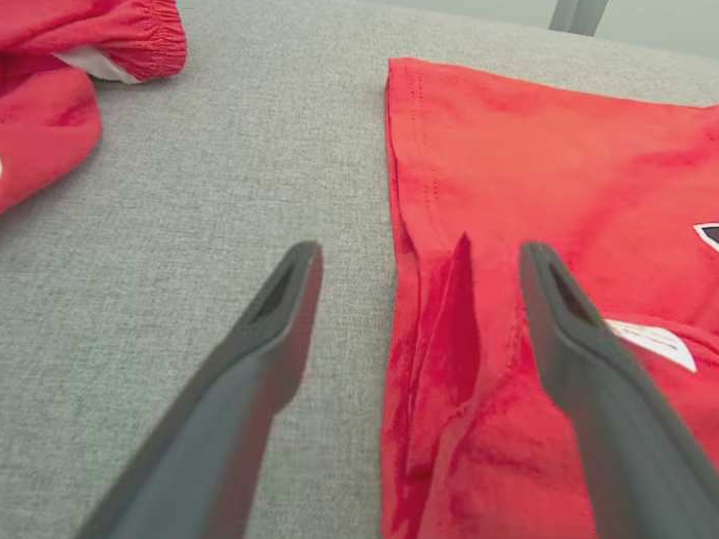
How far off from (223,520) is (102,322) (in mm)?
126

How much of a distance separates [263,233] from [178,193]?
4.2cm

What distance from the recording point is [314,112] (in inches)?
10.12

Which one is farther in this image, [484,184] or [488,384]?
[484,184]

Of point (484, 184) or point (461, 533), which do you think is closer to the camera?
point (461, 533)

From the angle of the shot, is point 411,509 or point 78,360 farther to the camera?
point 78,360

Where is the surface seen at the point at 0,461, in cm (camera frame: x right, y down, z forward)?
(-9.9, 5.3, 14.6)

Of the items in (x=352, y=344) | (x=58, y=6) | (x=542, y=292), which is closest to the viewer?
(x=542, y=292)

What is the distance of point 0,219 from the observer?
0.195 m

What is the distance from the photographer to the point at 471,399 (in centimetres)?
13.7

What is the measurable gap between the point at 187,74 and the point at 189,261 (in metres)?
0.135

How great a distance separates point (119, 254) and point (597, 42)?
39.6cm

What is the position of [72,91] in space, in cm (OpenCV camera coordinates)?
(-12.4, -7.7, 21.8)

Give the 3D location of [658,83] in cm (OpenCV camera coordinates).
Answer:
(21.7, -13.4, 33.5)

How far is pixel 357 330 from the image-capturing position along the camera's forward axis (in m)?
0.178

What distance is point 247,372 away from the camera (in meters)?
0.076

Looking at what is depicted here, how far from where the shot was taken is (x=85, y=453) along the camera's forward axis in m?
0.150

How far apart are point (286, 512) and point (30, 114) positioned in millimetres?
183

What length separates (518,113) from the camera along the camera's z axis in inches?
10.31

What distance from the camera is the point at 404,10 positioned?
38.6cm

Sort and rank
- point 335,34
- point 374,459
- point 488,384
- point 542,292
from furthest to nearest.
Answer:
point 335,34 > point 374,459 > point 488,384 > point 542,292

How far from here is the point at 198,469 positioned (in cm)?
6.6

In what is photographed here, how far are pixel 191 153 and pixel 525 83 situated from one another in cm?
18.1
